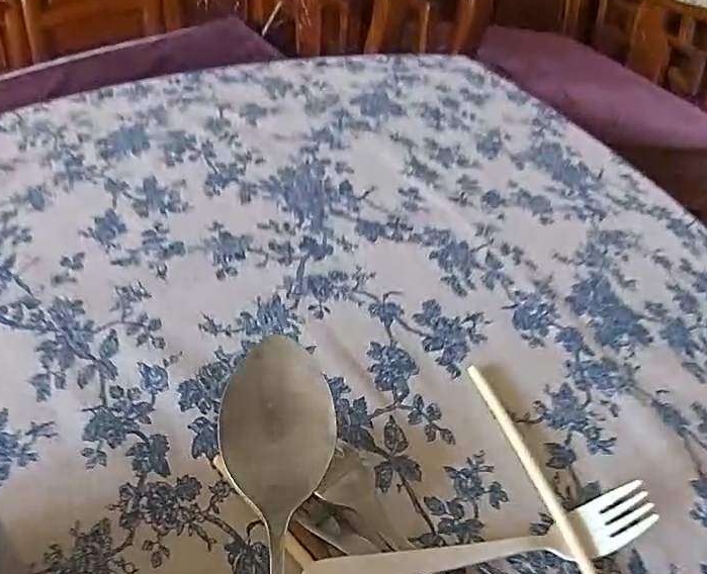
distance from camera to the point at (473, 65), in cm? Write numbers in words.
Seventy-three centimetres
Depth estimate for the point at (405, 403), please. Use cm. Write numbers in words.
Twenty-nine centimetres
I'm trying to figure out if the point at (471, 326) or the point at (700, 79) is closer to the camera. Which?
The point at (471, 326)
camera to the point at (14, 233) distance pls
Use cm. Write numbers in words.
Thirty-eight centimetres
Which of the point at (660, 62) and the point at (506, 322) is at the greater distance from the camera?
The point at (660, 62)
Give an estimate of the distance between the point at (14, 233) and the point at (405, 403). Use cm. Write numbers in words.
Twenty-eight centimetres
How much distance lies between the point at (471, 326) and the point at (700, 79), point to point, in cm? Write numbers in words.
One hundred twenty-one centimetres
